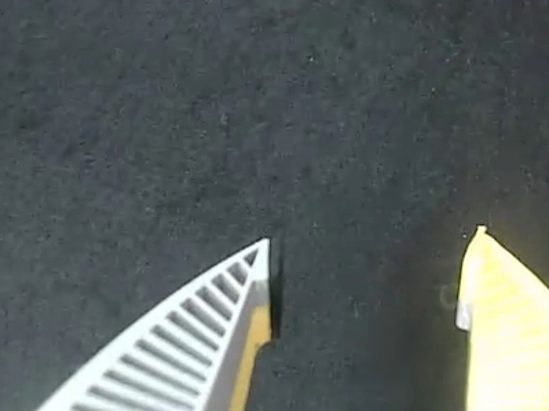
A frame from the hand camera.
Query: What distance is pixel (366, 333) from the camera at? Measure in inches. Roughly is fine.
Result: It's 7 inches away.
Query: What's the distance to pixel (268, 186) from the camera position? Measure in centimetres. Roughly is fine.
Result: Approximately 19 centimetres.
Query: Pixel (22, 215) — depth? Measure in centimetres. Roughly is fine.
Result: I'd estimate 20 centimetres.
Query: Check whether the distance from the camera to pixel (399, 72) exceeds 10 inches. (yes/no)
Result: No
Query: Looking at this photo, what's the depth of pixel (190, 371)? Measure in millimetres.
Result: Estimated at 94 millimetres.
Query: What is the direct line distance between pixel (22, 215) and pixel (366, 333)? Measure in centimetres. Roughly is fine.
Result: They're about 11 centimetres apart.
